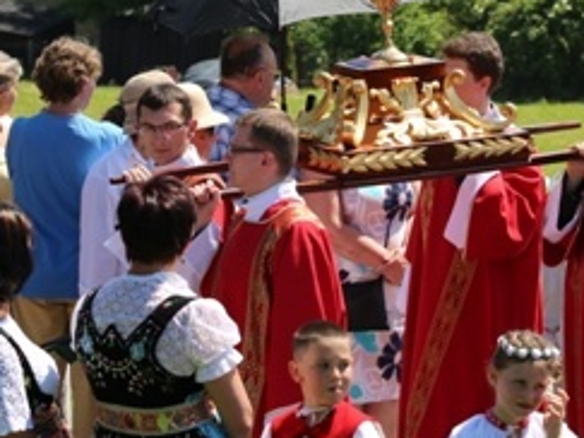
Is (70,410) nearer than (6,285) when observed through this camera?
No

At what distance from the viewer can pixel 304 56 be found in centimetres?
6637

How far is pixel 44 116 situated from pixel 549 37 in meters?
49.4

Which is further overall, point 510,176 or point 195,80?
point 195,80

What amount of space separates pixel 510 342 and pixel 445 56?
1.90 m

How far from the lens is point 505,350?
23.8ft

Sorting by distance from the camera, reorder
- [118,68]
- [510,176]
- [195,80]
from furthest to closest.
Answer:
[118,68]
[195,80]
[510,176]

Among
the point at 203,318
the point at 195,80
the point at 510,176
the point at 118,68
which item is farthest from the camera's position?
the point at 118,68

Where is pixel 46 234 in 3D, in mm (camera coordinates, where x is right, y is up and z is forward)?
(-866, -55, 9423)

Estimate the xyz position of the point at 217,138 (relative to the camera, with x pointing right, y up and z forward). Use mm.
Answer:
(-261, 283, 9311)

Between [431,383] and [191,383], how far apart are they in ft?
5.89

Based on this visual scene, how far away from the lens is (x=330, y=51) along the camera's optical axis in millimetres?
67264

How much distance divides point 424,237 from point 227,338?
1.95 metres

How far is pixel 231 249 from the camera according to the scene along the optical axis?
7.95 meters

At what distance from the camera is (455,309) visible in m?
8.64

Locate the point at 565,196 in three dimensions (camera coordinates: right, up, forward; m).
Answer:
(0.92, 0.08, 8.90)

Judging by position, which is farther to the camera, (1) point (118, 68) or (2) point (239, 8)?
(1) point (118, 68)

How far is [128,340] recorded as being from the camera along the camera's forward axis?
22.8 ft

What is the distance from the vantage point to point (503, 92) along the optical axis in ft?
181

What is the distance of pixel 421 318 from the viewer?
8730 mm

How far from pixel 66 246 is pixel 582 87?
1916 inches

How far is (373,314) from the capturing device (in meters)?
9.15

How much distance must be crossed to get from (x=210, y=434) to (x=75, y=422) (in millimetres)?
2200
